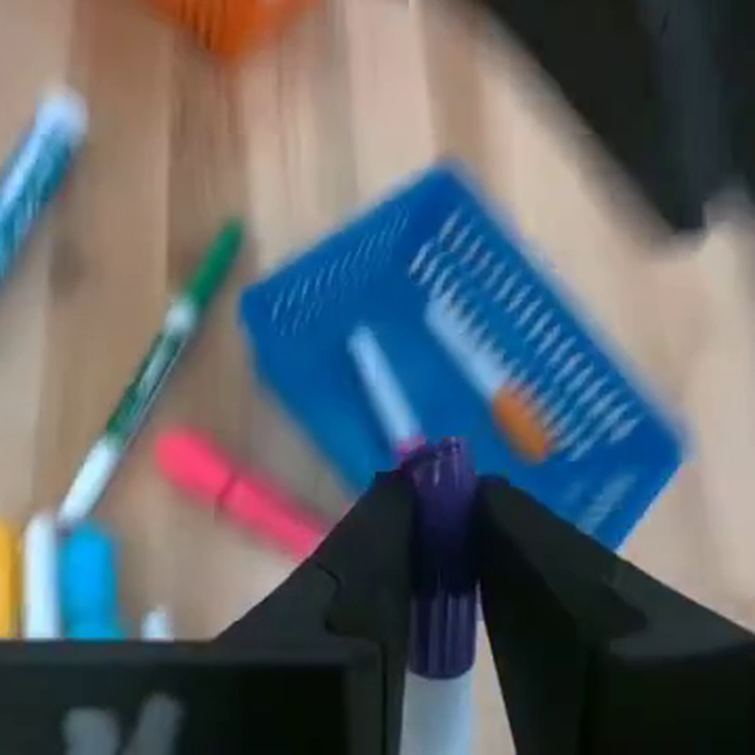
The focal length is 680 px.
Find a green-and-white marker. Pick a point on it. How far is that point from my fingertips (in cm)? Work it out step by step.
Where the fingertips would meet: at (442, 498), depth ≈ 10.9 cm
Green-and-white marker: at (187, 311), depth ≈ 26.3 cm
Forward = object depth - fingertip depth = 26.3 - 10.9 = 15.4 cm
Right of the fingertips ≈ -8.4 cm
Down from the fingertips ≈ -4.6 cm
Straight-line distance = sqrt(forward^2 + right^2 + down^2) = sqrt(15.4^2 + (-8.4)^2 + (-4.6)^2) = 18.1 cm
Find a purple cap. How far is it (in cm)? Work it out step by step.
Pixel: (439, 464)
Opposite edges: (437, 444), (447, 678)
Apparent span = sqrt((447 - 437)^2 + (678 - 444)^2) = 234 px
Real span ≈ 3.4 cm
Depth = focal length * real span / apparent span = 680 * 3.4 / 234 = 9.9 cm
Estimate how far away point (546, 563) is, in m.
0.07
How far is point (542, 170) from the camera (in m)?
0.37
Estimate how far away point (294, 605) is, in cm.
6.5
